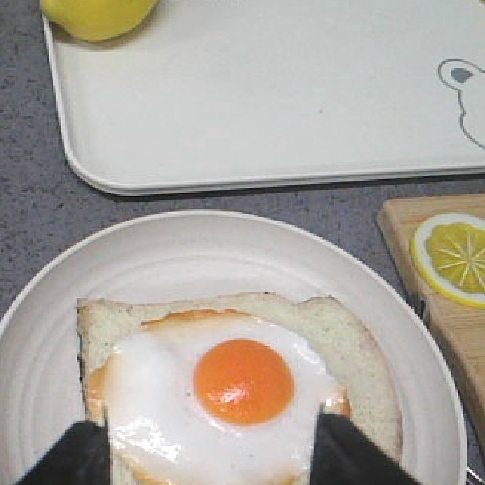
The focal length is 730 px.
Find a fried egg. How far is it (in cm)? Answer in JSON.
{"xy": [214, 395], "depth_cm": 29.7}
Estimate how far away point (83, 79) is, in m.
0.432
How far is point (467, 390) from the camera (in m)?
0.335
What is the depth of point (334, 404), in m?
0.306
